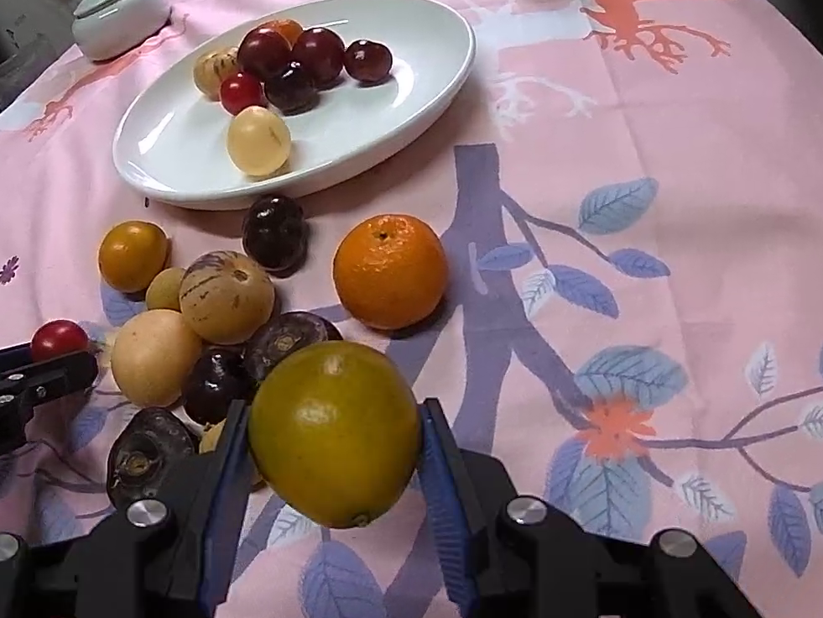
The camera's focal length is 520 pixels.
Q1. Let me know whether the yellow-green fruit near (334, 423) exceeds 3in in width. Format: JSON
A1. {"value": false}

Q2. The orange near (389, 268) vs the yellow-green fruit near (334, 423), which is nearer the lens? Format: JSON
A2. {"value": "yellow-green fruit"}

Q3. Could you estimate how far the pale round fruit near (157, 347) is from the camera? Report lengths in inches. A rough figure will do. Format: JSON
A3. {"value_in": 8}

Q4. How far off is the plate from whoever took this picture? Report lengths in inches. A rough figure will do. Format: JSON
A4. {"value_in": 14}

